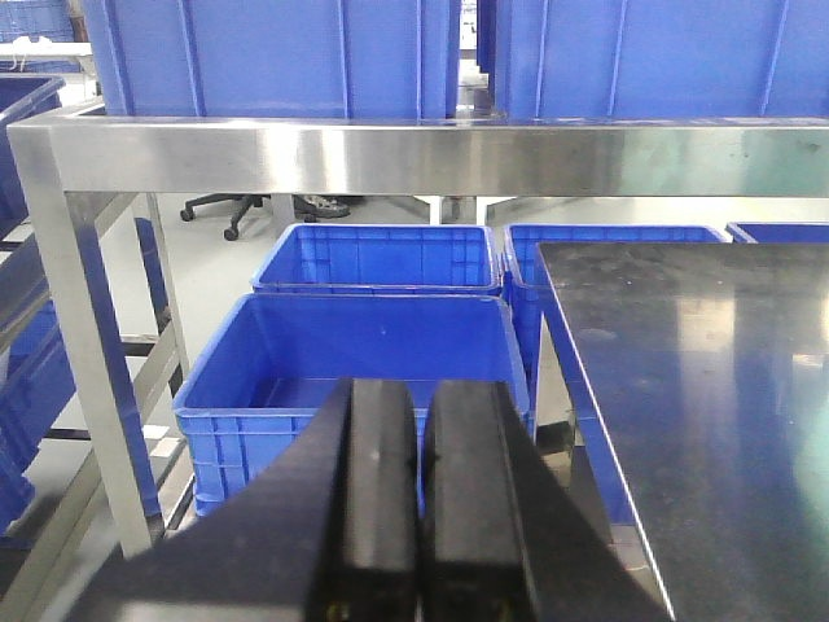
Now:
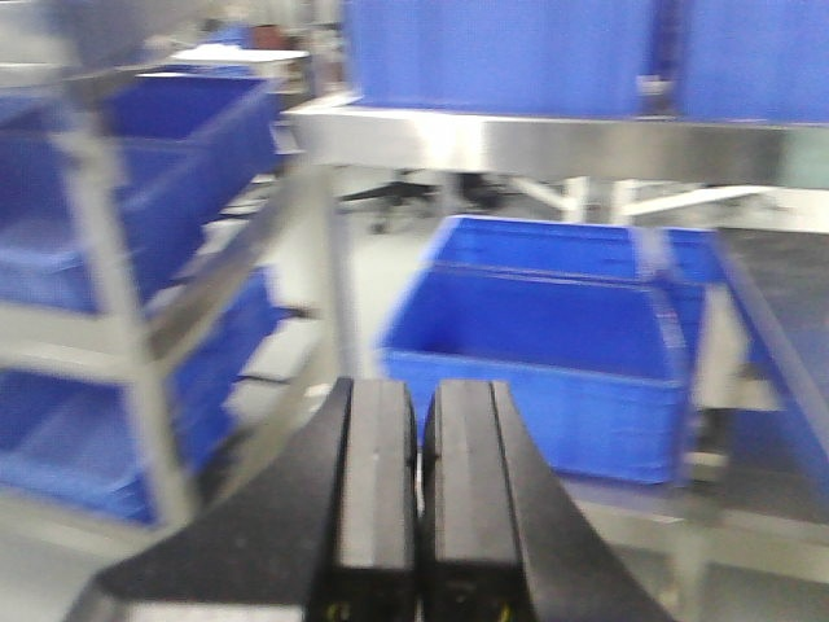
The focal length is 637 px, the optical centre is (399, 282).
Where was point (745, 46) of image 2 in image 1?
[571, 34]
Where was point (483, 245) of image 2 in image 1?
[326, 255]
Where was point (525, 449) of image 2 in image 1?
on the gripper
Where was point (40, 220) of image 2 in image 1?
out of view
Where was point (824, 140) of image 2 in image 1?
[662, 144]
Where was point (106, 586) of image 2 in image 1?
on the gripper
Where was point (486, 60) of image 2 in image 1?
[270, 51]
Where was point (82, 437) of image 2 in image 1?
out of view
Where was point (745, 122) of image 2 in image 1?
[575, 126]
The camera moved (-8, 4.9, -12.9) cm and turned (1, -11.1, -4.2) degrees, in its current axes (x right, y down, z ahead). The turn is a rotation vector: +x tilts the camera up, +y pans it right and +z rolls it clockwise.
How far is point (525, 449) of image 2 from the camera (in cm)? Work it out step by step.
In image 1: it moves with the camera, so can't triangulate
Depth ~ 9.3 cm
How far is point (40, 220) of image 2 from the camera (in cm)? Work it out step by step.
In image 1: out of view, so can't triangulate
Depth ~ 94.1 cm
